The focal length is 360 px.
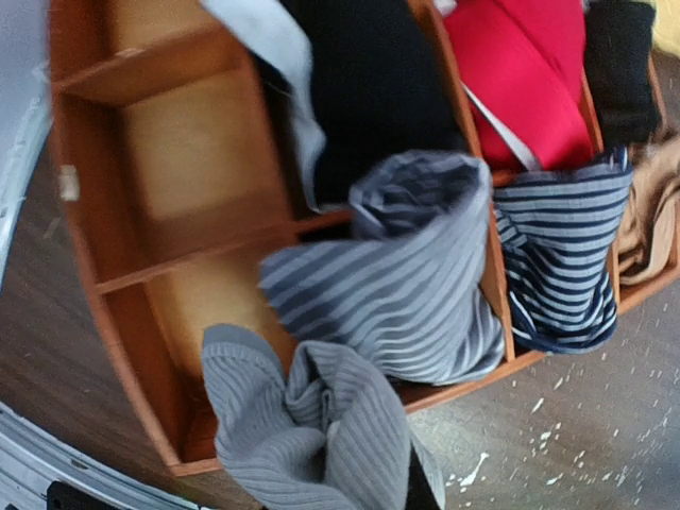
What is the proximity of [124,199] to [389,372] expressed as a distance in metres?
0.150

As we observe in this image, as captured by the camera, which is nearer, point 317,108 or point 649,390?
point 317,108

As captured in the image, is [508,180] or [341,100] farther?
[508,180]

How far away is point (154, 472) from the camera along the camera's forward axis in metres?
0.180

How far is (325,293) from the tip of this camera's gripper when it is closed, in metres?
0.049

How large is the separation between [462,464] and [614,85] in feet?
0.868

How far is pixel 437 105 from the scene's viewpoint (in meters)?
0.123

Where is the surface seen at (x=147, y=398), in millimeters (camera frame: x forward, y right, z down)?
(126, -85, 56)

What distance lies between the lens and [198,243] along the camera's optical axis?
0.538ft

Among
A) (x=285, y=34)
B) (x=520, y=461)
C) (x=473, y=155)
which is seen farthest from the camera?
(x=520, y=461)

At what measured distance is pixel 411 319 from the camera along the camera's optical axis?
0.386ft

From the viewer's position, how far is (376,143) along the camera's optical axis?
0.124 meters

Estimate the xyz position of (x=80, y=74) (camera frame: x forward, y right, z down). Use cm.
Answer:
(10.1, -10.8, -7.6)

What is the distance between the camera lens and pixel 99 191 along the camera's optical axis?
0.130 m

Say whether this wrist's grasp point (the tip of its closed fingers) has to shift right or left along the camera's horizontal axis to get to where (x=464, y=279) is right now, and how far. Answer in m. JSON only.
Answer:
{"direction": "right", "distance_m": 0.038}

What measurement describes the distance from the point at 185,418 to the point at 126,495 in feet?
0.367

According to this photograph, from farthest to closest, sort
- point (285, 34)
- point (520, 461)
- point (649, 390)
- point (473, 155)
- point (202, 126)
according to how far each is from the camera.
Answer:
point (649, 390)
point (520, 461)
point (202, 126)
point (473, 155)
point (285, 34)

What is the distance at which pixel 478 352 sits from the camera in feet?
0.462

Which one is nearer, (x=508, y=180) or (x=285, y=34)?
(x=285, y=34)

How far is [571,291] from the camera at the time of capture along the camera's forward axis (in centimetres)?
13.4

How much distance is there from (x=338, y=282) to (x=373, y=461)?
0.057 m

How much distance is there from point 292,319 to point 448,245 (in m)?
0.057

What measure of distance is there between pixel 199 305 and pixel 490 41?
0.592 ft

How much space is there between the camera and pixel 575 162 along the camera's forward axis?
130 millimetres

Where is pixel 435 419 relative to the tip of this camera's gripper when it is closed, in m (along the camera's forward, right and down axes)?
(0.116, 0.053, 0.046)

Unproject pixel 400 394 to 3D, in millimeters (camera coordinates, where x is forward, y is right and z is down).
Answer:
(151, 22, 57)

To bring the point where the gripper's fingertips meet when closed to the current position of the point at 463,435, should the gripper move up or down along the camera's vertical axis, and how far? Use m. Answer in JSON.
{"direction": "down", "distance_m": 0.063}
